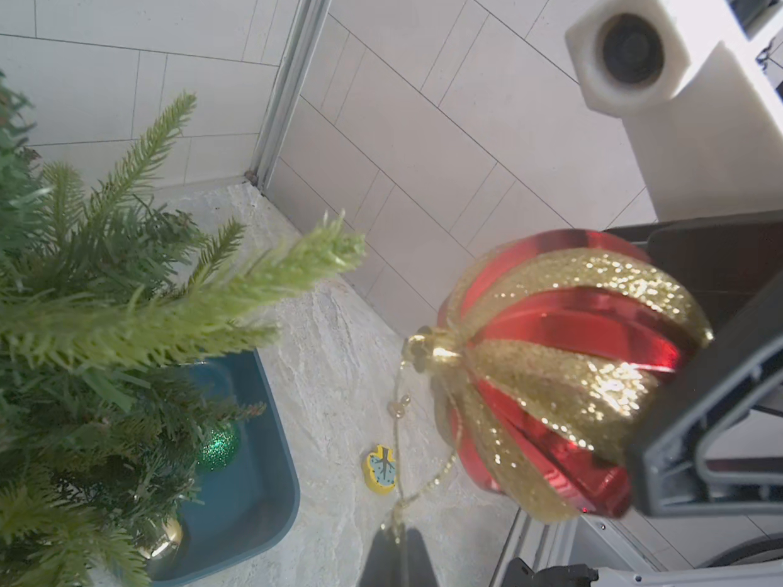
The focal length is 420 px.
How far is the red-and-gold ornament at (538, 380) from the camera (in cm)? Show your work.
Actual size: about 7.3 cm
Opposite edges: (485, 488), (612, 235)
Size in pixels = sqrt((612 - 485)^2 + (488 - 235)^2) = 283 px
Distance = focal length * actual size / size in pixels = 420 * 7.3 / 283 = 10.8 cm
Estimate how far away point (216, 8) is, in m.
0.558
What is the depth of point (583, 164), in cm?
56.7
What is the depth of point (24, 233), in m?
0.125
